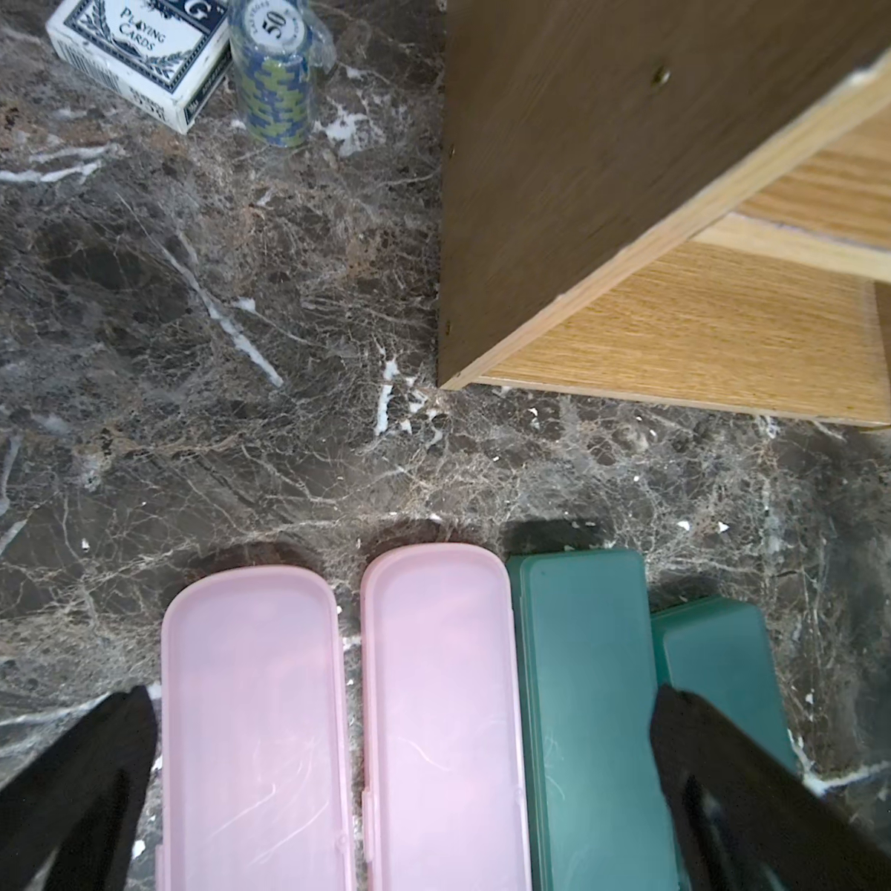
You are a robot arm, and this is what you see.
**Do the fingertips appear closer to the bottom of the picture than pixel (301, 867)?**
no

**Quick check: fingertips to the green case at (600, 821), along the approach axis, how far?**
about 6.9 centimeters

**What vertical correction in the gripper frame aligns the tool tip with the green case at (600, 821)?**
down by 16.9 centimeters

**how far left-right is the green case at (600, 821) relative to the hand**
right by 8.8 centimeters

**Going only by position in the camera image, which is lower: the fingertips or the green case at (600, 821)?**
the green case at (600, 821)

